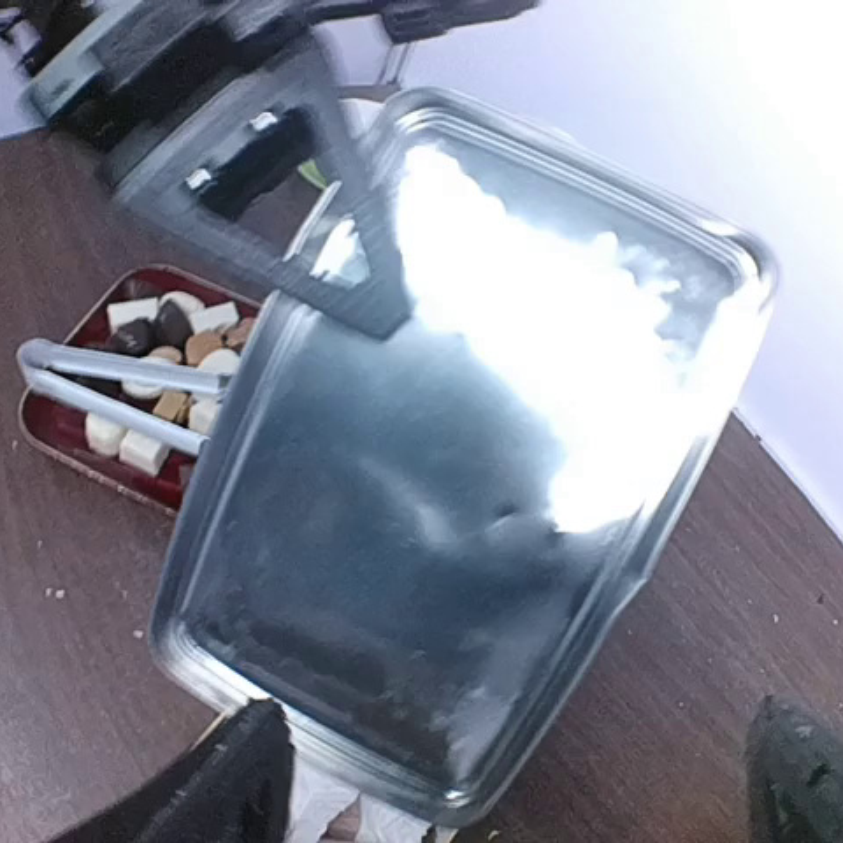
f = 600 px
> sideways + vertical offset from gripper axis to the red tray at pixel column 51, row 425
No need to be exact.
left 28 cm; down 3 cm
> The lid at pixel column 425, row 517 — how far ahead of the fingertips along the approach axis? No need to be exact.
about 7 cm
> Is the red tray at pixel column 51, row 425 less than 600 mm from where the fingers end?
yes
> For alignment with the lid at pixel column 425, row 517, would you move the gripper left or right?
left
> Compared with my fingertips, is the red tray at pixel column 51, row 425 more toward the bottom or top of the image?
top
